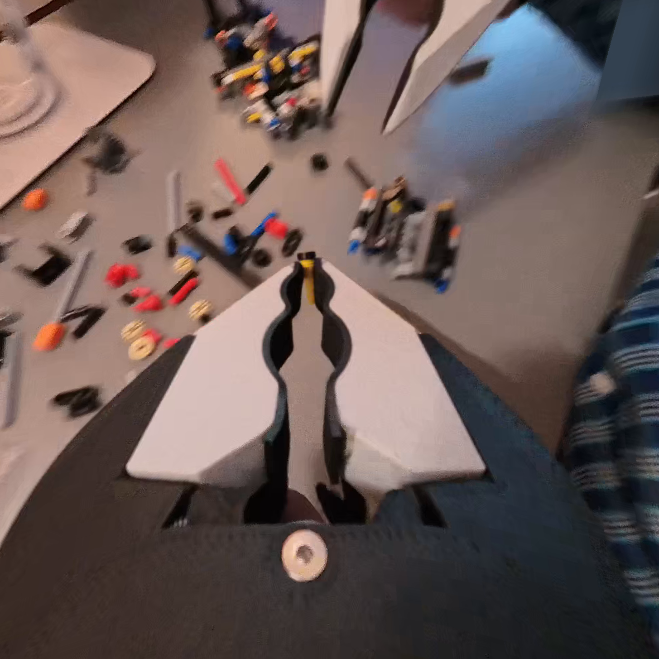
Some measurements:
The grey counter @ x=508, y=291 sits 240 mm from the camera.
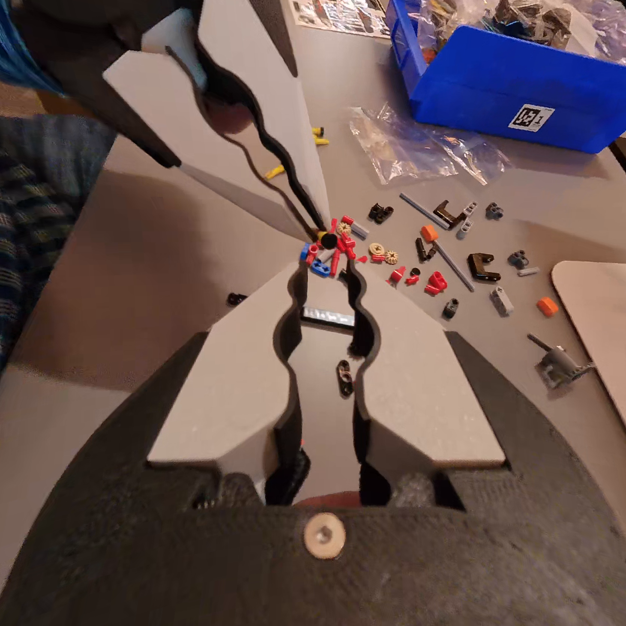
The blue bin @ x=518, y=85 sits 345 mm from the camera.
